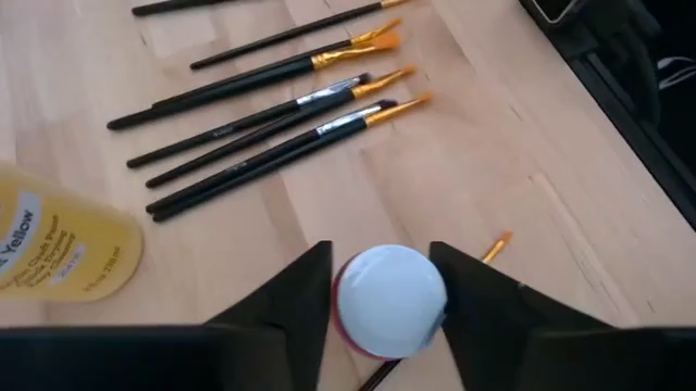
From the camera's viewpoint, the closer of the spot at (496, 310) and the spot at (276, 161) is the spot at (496, 310).
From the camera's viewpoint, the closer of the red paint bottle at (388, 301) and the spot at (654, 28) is the red paint bottle at (388, 301).
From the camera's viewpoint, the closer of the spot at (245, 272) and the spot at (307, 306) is the spot at (307, 306).
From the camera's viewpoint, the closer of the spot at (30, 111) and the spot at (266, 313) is the spot at (266, 313).
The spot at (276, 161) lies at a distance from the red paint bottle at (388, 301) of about 0.139 m.
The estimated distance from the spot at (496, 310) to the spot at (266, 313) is 0.043 m.
